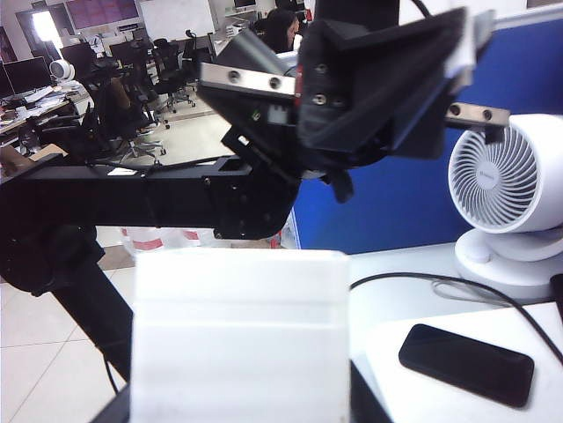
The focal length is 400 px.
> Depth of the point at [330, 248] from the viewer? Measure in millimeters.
That's 930 millimeters.
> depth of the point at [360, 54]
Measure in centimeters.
Around 17.9 centimeters.
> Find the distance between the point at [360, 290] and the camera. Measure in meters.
The point at [360, 290] sits about 0.820 meters away.
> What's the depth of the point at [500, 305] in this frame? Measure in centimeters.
69.9 centimeters from the camera.
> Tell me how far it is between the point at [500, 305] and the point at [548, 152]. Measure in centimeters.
Estimated: 27.1 centimeters.
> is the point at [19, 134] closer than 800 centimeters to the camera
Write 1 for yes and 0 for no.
1
